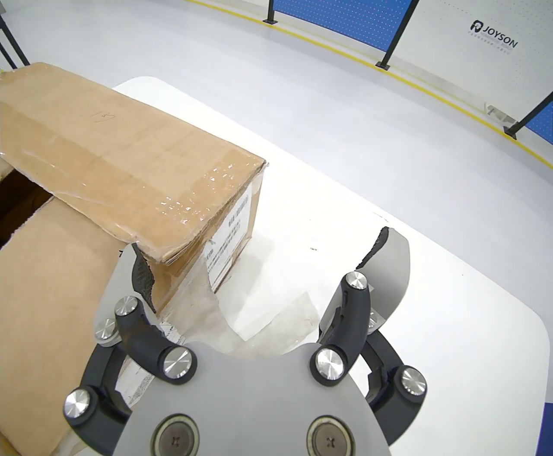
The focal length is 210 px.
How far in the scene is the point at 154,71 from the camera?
1650 millimetres

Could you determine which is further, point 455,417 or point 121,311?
point 455,417

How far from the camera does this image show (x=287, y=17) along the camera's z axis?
2214mm

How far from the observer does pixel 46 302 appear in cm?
11.9

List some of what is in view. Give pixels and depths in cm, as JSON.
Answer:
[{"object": "box", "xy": [108, 172], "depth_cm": 15.7}]

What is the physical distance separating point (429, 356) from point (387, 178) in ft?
4.268

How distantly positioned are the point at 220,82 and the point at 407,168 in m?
1.564

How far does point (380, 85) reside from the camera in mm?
1866

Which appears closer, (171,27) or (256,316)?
(256,316)

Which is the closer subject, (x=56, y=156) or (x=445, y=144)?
(x=56, y=156)

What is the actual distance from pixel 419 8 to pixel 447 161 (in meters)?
1.415

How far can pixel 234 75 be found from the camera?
169.9 cm

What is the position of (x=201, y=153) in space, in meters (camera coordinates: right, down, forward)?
(-0.054, -0.058, 0.178)

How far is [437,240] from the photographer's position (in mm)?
1151

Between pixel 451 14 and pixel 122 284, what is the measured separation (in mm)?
2794

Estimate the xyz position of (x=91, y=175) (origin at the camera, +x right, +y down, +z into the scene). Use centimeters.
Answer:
(-12.9, -3.4, 15.4)

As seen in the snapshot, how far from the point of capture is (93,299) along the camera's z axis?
12.4cm

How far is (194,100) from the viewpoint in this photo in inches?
17.86
